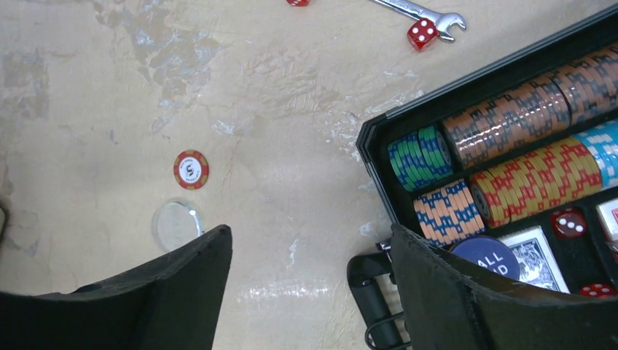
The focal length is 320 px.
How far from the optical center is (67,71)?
35.4 centimetres

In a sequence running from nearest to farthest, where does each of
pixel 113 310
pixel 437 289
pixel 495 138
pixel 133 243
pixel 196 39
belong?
pixel 113 310 → pixel 437 289 → pixel 495 138 → pixel 196 39 → pixel 133 243

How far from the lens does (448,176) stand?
0.230m

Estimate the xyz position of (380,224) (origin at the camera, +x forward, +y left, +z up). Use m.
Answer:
(0.272, -0.056, -0.039)

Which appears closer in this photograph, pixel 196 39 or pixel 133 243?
pixel 196 39

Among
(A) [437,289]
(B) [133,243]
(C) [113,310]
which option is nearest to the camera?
(C) [113,310]

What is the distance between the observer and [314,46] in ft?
0.907

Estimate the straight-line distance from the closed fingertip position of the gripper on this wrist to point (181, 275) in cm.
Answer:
6.8

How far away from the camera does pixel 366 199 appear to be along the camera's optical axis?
274 millimetres

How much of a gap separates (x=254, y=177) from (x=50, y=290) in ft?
1.028

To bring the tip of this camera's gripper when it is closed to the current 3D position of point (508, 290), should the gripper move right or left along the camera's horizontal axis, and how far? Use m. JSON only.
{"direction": "right", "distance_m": 0.046}

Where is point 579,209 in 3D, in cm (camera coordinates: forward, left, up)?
(21.2, -17.9, -2.1)

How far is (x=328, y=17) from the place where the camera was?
272mm

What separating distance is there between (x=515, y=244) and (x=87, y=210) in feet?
1.395

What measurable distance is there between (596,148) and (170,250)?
0.365 metres

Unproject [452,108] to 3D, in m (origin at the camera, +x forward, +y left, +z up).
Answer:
(0.218, -0.095, 0.049)

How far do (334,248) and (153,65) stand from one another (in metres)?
0.259

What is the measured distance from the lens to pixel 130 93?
33.2 centimetres

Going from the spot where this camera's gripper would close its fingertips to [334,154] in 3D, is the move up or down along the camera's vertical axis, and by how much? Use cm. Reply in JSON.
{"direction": "up", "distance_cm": 4.8}

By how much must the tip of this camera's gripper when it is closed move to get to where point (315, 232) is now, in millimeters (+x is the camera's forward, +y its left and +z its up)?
(140, -3, -22)

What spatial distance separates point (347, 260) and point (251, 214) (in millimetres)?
100

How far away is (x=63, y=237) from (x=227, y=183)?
23.3 centimetres

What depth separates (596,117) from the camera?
0.201 meters

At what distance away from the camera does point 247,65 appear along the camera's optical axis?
0.295m

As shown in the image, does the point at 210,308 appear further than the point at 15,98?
No

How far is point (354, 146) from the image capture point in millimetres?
273

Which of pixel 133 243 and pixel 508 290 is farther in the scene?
pixel 133 243
